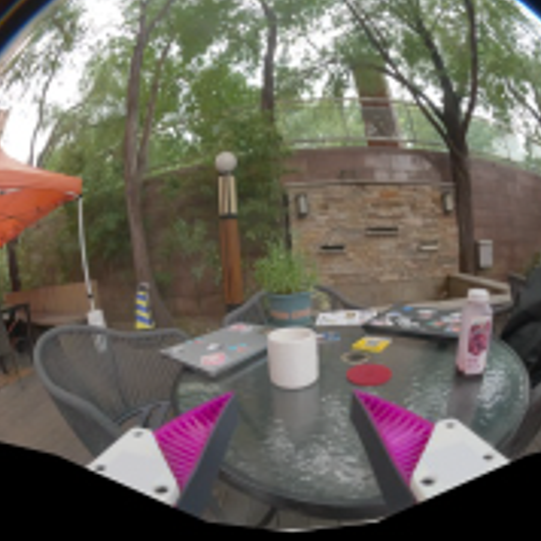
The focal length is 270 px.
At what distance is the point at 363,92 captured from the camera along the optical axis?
3084mm

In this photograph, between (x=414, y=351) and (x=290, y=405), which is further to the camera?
(x=414, y=351)

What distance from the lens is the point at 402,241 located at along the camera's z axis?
127.96 inches

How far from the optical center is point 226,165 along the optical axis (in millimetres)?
2694

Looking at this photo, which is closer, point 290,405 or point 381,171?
point 290,405

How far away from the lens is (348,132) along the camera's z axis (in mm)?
3209

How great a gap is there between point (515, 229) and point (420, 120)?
91.33 inches

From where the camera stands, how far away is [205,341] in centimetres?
69.8

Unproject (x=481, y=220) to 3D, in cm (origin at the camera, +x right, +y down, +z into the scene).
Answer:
(308.1, -82.4, 294.3)

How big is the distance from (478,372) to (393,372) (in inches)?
7.08

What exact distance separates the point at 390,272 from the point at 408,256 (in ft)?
1.117

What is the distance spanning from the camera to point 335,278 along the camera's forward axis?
343.9 centimetres

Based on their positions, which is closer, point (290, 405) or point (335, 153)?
point (290, 405)

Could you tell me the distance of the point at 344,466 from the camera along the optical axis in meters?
0.244

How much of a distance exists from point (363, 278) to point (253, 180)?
1.880 m

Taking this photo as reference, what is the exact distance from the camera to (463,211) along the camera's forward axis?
2.970 meters

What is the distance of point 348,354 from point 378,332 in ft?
0.519

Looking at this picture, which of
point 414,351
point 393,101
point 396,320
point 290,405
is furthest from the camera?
point 393,101

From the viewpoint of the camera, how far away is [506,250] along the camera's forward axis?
9.515ft

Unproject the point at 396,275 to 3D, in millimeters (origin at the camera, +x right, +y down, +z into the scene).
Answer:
(1693, 41, 3304)

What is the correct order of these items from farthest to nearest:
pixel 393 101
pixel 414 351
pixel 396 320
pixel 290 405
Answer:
pixel 393 101 > pixel 396 320 > pixel 414 351 > pixel 290 405

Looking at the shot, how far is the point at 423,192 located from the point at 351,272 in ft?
5.102

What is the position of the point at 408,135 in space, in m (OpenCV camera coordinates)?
(1.930, -2.012, 3.088)
